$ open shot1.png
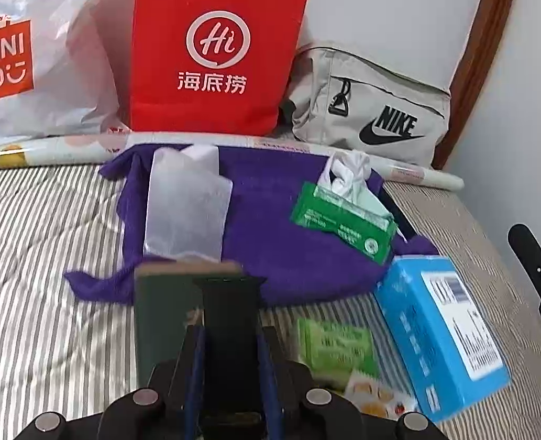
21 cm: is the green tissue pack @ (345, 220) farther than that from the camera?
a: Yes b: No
a
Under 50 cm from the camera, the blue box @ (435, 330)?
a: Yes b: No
a
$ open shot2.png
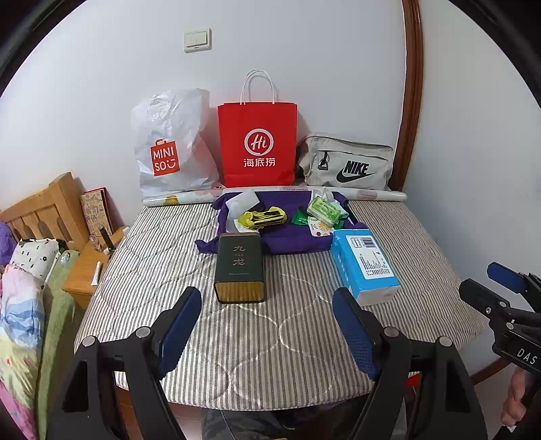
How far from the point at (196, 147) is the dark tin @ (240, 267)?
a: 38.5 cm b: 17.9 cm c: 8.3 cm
a
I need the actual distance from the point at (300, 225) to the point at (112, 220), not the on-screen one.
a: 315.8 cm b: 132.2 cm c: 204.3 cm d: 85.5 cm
d
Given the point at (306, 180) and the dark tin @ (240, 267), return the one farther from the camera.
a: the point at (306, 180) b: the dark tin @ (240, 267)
a
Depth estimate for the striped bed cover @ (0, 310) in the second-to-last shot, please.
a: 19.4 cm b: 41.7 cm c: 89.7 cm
a
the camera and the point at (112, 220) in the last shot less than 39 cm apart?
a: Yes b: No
b
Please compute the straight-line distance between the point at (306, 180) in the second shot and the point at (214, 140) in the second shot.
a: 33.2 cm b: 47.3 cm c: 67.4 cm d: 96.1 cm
a
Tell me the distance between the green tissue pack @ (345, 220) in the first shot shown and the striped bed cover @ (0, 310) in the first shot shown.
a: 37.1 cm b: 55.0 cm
a
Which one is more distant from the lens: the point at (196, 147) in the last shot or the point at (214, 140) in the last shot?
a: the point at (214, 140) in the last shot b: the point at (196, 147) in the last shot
a
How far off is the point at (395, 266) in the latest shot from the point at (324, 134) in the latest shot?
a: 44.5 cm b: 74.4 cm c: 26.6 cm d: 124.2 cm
a
